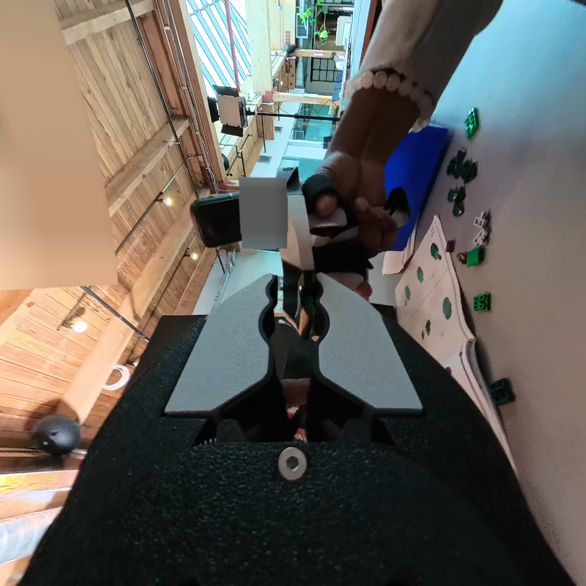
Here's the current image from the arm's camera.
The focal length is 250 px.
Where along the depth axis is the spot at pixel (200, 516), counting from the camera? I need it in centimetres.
4.3 cm.

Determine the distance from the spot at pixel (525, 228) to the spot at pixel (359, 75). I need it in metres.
0.182 m.

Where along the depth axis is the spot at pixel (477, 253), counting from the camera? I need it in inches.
9.4 in.

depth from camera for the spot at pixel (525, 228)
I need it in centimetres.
19.3 cm.

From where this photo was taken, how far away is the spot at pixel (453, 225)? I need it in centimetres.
30.1 cm.

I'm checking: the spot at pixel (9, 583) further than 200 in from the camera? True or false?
False.

